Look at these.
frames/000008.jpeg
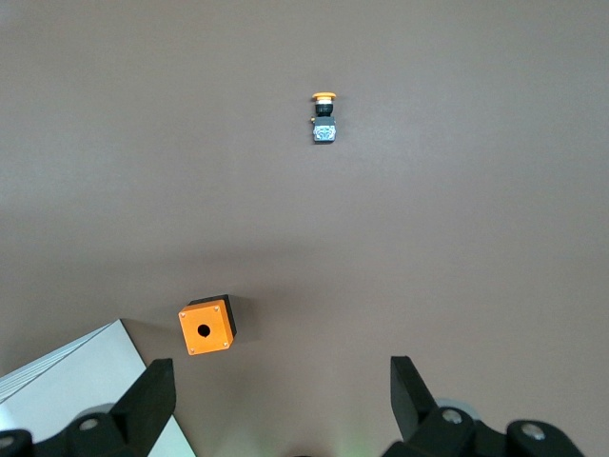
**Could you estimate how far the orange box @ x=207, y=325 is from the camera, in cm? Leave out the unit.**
61

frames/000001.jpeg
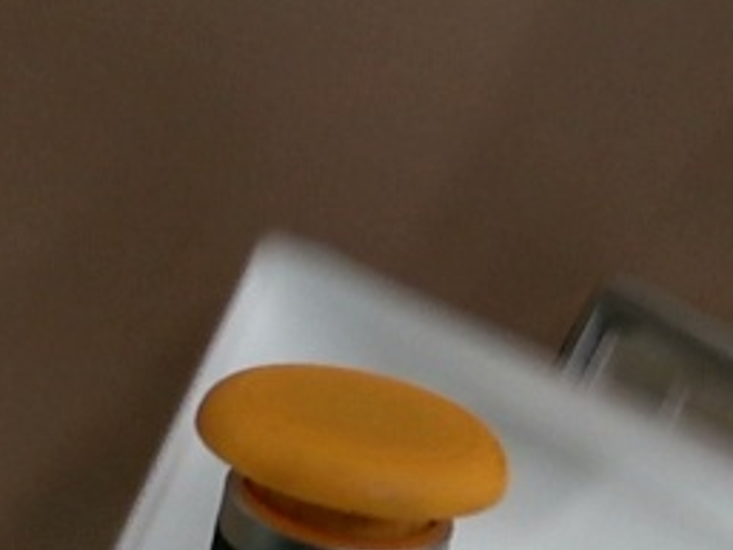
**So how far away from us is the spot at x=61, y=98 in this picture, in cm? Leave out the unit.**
41

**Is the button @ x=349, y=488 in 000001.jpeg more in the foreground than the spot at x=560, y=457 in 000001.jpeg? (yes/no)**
yes

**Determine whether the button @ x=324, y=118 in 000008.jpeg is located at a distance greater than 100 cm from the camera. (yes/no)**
no

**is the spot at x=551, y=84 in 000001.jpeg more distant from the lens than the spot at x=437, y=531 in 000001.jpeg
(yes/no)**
yes

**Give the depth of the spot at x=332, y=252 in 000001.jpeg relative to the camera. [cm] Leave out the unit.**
43

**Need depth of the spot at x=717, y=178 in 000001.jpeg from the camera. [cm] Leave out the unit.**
44

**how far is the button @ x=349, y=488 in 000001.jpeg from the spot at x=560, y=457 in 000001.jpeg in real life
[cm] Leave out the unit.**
16

